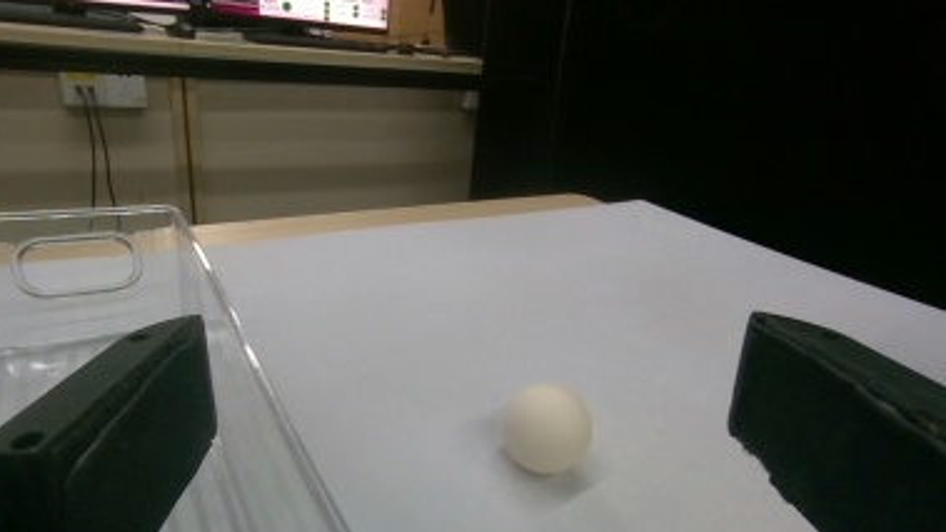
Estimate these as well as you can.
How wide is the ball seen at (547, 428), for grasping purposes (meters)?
roughly 0.038m

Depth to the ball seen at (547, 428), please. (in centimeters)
roughly 22.4cm

